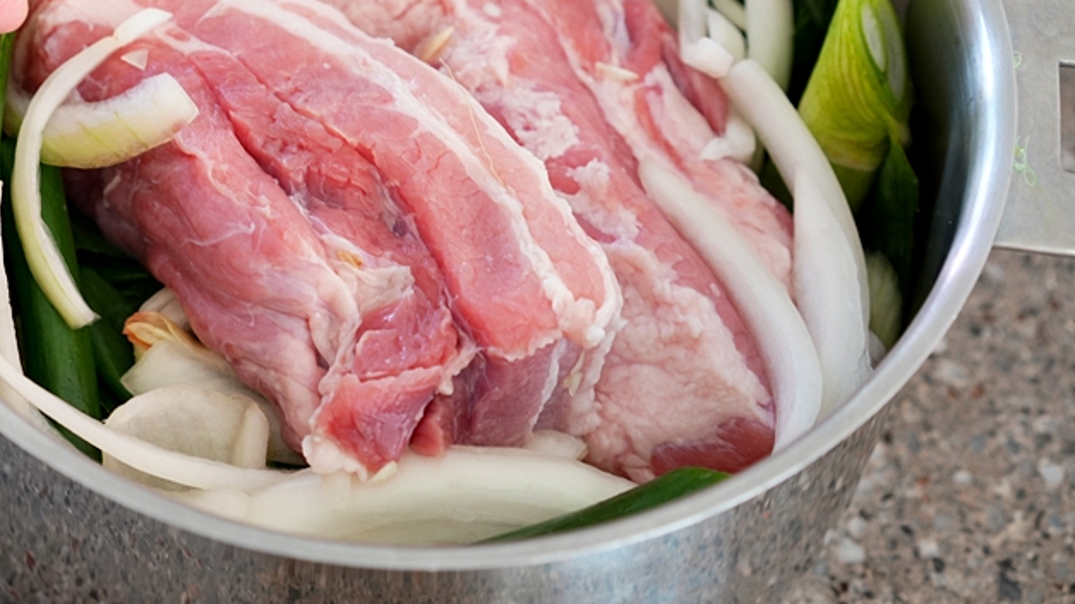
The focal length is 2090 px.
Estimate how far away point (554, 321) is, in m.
0.36
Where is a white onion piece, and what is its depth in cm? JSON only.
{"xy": [426, 498], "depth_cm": 36.2}
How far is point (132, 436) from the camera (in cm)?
36.8
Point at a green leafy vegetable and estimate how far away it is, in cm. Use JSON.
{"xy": [40, 318], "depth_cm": 38.4}
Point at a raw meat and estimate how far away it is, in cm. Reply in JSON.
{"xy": [518, 60], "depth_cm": 40.7}
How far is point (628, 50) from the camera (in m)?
0.42
